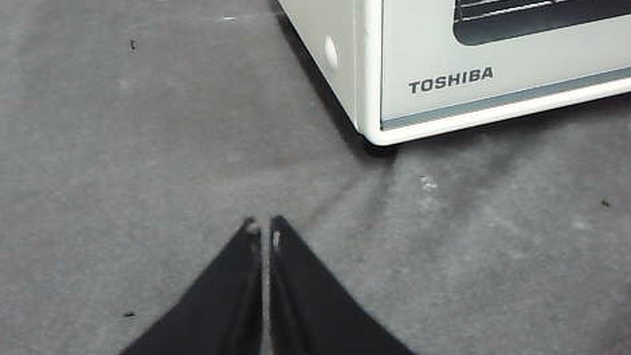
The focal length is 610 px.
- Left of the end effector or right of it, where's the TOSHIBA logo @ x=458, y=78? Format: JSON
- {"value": "right"}
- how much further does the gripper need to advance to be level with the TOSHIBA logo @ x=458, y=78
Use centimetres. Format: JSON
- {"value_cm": 15.1}
